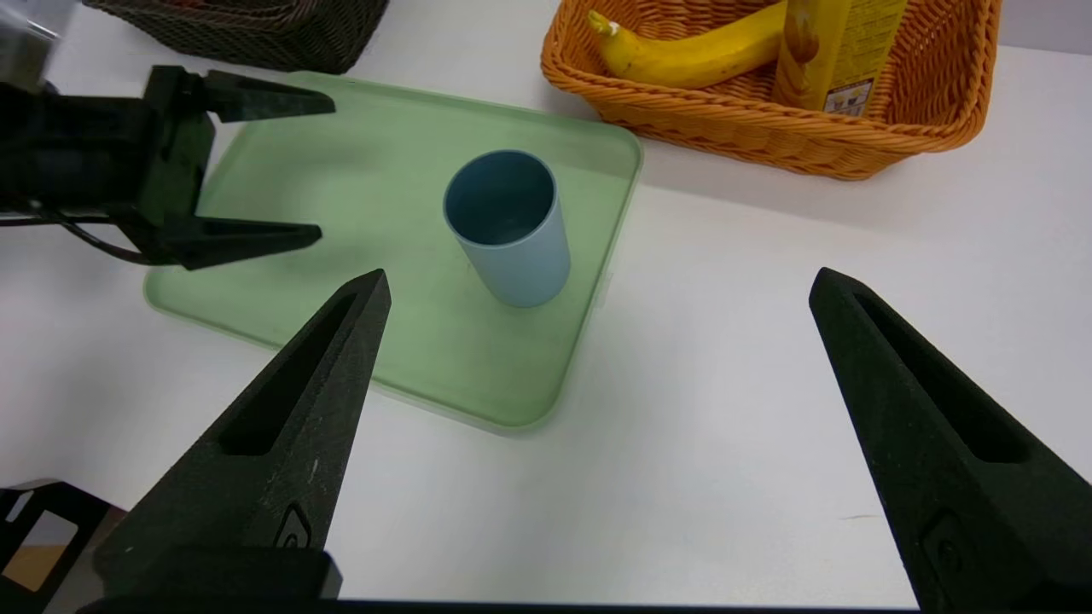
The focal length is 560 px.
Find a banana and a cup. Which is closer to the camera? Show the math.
Banana: at (692, 62), depth ≈ 43.9 cm
Cup: at (502, 207), depth ≈ 39.0 cm
Comparison: 39.0 < 43.9
Closer to the camera: cup
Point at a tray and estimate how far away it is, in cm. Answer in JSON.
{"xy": [351, 169], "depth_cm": 49.9}
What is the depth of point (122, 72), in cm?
60.4
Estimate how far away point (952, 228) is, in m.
0.402
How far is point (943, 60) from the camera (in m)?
0.389
